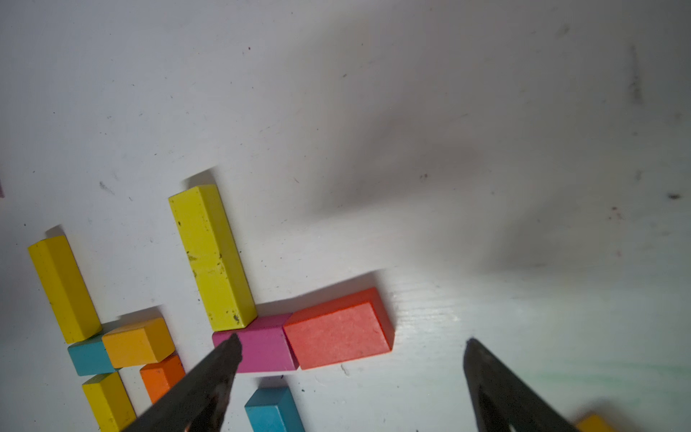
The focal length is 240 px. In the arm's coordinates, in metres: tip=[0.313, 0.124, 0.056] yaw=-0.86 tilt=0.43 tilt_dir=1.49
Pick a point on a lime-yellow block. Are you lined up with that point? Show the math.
Lime-yellow block: pixel (198, 206)
Going straight down, the gripper lands at: (365, 307)
Gap right in the image ≈ -0.105 m
Gap up in the image ≈ 0.045 m
Image right, in the arm's axes = (cos(yaw), sin(yaw)) = (cos(-0.86), sin(-0.86)) = (0.652, -0.758)
Image up, in the arm's axes = (-sin(yaw), cos(yaw)) = (0.758, 0.652)
Move = gap right × image right + gap up × image up = -0.105 × (0.652, -0.758) + 0.045 × (0.758, 0.652) = (-0.034, 0.109) m
Goal = tip + move = (0.313, 0.124) + (-0.034, 0.109) = (0.279, 0.233) m
Distance to move = √((-0.034)² + 0.109²) = 0.114 m
Lined up (within 0.02 m)? 0.114 ≥ 0.02, so no
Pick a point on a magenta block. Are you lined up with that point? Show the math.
Magenta block: pixel (267, 351)
Going straight down, the gripper lands at: (365, 307)
Gap right in the image ≈ -0.062 m
Gap up in the image ≈ -0.039 m
Image right, in the arm's axes = (cos(yaw), sin(yaw)) = (cos(-0.86), sin(-0.86)) = (0.652, -0.758)
Image up, in the arm's axes = (-sin(yaw), cos(yaw)) = (0.758, 0.652)
Move = gap right × image right + gap up × image up = -0.062 × (0.652, -0.758) + (-0.039) × (0.758, 0.652) = (-0.070, 0.022) m
Goal = tip + move = (0.313, 0.124) + (-0.070, 0.022) = (0.243, 0.146) m
Distance to move = √((-0.070)² + 0.022²) = 0.073 m
Lined up (within 0.02 m)? 0.073 ≥ 0.02, so no
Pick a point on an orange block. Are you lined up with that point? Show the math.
Orange block: pixel (162, 375)
Going straight down, the gripper lands at: (365, 307)
Gap right in the image ≈ -0.161 m
Gap up in the image ≈ -0.083 m
Image right, in the arm's axes = (cos(yaw), sin(yaw)) = (cos(-0.86), sin(-0.86)) = (0.652, -0.758)
Image up, in the arm's axes = (-sin(yaw), cos(yaw)) = (0.758, 0.652)
Move = gap right × image right + gap up × image up = -0.161 × (0.652, -0.758) + (-0.083) × (0.758, 0.652) = (-0.168, 0.068) m
Goal = tip + move = (0.313, 0.124) + (-0.168, 0.068) = (0.145, 0.192) m
Distance to move = √((-0.168)² + 0.068²) = 0.181 m
Lined up (within 0.02 m)? 0.181 ≥ 0.02, so no
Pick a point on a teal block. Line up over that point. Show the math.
Teal block: pixel (270, 407)
Going straight down, the gripper lands at: (365, 307)
Gap right in the image ≈ -0.063 m
Gap up in the image ≈ -0.078 m
Image right, in the arm's axes = (cos(yaw), sin(yaw)) = (cos(-0.86), sin(-0.86)) = (0.652, -0.758)
Image up, in the arm's axes = (-sin(yaw), cos(yaw)) = (0.758, 0.652)
Move = gap right × image right + gap up × image up = -0.063 × (0.652, -0.758) + (-0.078) × (0.758, 0.652) = (-0.100, -0.003) m
Goal = tip + move = (0.313, 0.124) + (-0.100, -0.003) = (0.213, 0.121) m
Distance to move = √((-0.100)² + (-0.003)²) = 0.100 m
Lined up before moving (within 0.02 m)? 0.100 ≥ 0.02, so no
